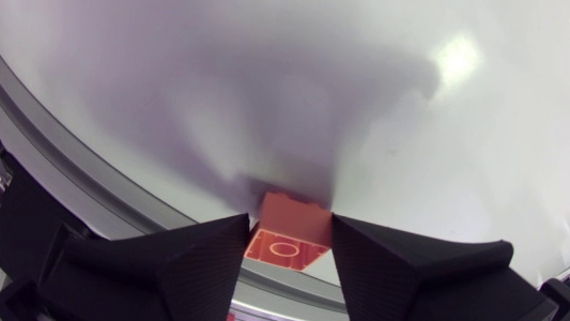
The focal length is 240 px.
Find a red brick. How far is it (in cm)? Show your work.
Location: (286, 235)
Opposite edges: (258, 223), (330, 246)
Span in pixels = √((330 - 258)² + (246 - 223)²) = 76 px
Physical span ≈ 3.7 cm
Distance from the camera = focal length × physical span / span in pixels = 240 × 3.7 / 76 = 11.7 cm
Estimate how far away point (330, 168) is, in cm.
9.6
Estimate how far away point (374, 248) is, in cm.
7.0
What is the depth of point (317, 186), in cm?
10.4
